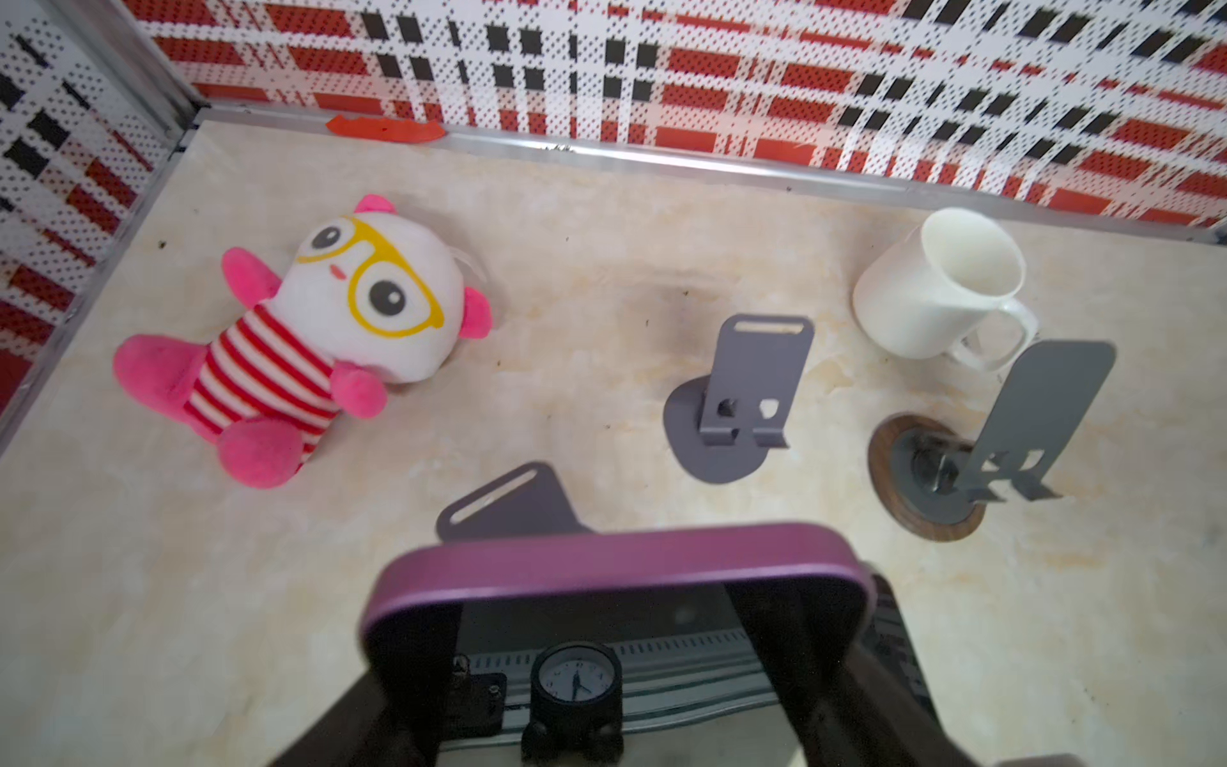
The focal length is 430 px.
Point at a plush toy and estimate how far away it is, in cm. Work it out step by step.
Pixel: (364, 317)
Edges: (235, 248), (359, 417)
Size in pixels = sqrt((359 - 235)**2 + (417 - 248)**2) = 210 px
Actual size ~ 12.5 cm
Depth = focal length * actual size / size in pixels = 430 * 12.5 / 210 = 25.6 cm
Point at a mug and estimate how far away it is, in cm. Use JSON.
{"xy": [909, 310], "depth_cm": 34.2}
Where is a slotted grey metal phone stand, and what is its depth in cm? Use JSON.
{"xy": [726, 411], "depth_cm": 28.8}
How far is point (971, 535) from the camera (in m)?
0.333
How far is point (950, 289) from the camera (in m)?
0.313
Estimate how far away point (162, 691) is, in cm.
25.0
